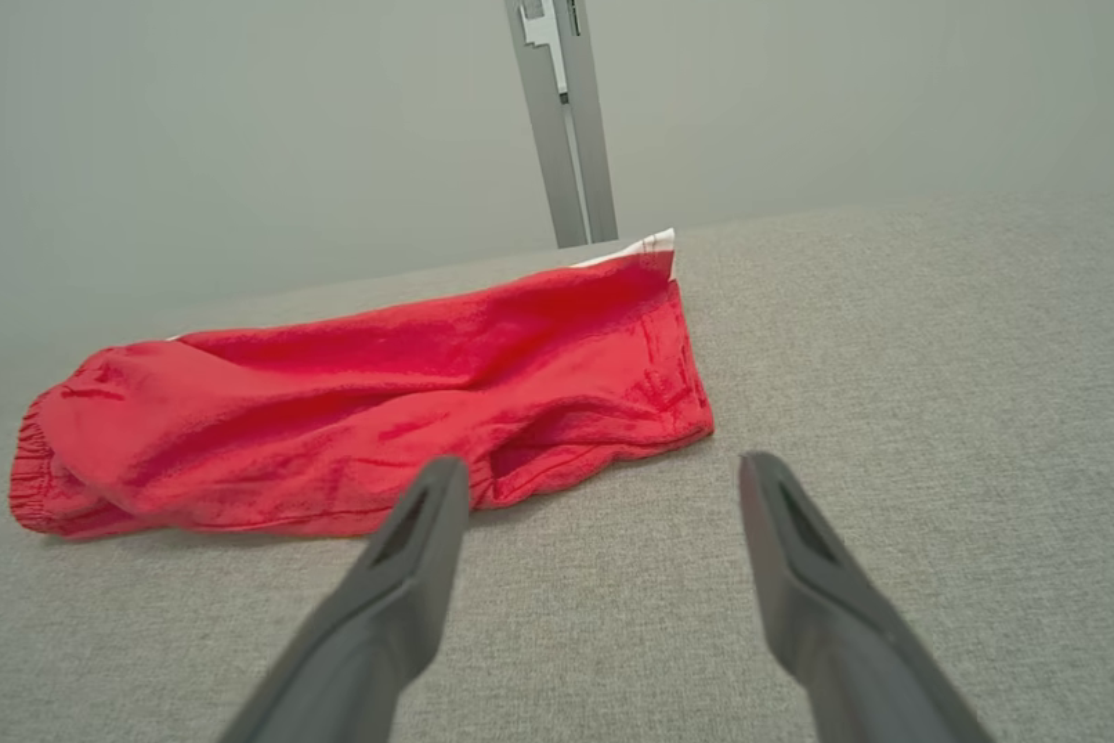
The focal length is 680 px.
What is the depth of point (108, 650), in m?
0.255
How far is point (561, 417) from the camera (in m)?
0.275
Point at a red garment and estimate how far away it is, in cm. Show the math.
Pixel: (225, 428)
Edges: (9, 488), (689, 348)
Apparent span = √((689 − 9)² + (488 − 348)²) = 694 px
Real span ≈ 31.2 cm
Distance = focal length × real span ÷ apparent span = 680 × 31.2 ÷ 694 = 30.6 cm
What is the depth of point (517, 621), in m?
0.233
